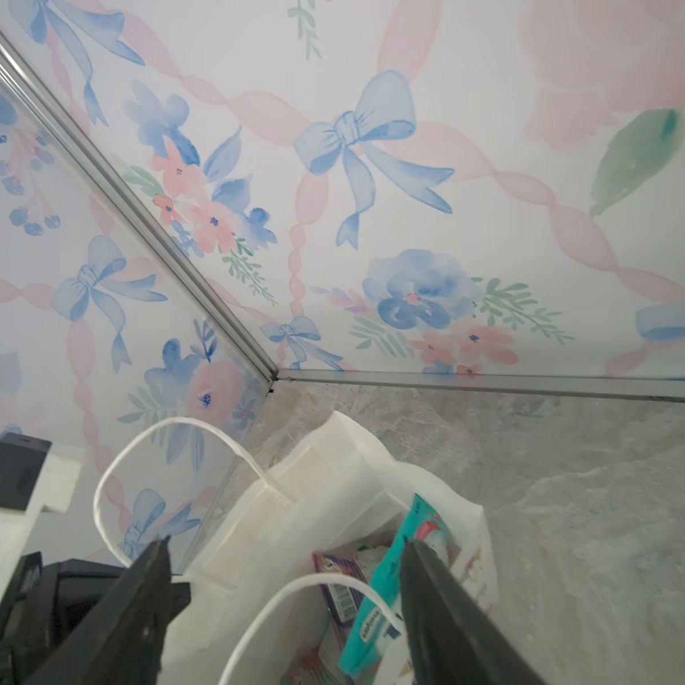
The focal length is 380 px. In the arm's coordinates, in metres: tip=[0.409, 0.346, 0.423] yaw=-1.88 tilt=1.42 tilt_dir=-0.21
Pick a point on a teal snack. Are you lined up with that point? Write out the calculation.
Teal snack: at (384, 593)
Spot straight below the gripper: below the picture
Gap right in the picture ≈ -0.057 m
Gap up in the picture ≈ 0.081 m
Picture right, in the arm's axes = (cos(yaw), sin(yaw)) = (cos(-1.88), sin(-1.88)) = (-0.304, -0.953)
Picture up, in the arm's axes = (-sin(yaw), cos(yaw)) = (0.953, -0.304)
Move = gap right × picture right + gap up × picture up = -0.057 × (-0.304, -0.953) + 0.081 × (0.953, -0.304) = (0.095, 0.030) m
Target = tip + move = (0.409, 0.346) + (0.095, 0.030) = (0.504, 0.376) m
Length of the move = √(0.095² + 0.030²) = 0.100 m
Lined up (within 0.02 m)? 0.100 ≥ 0.02, so no
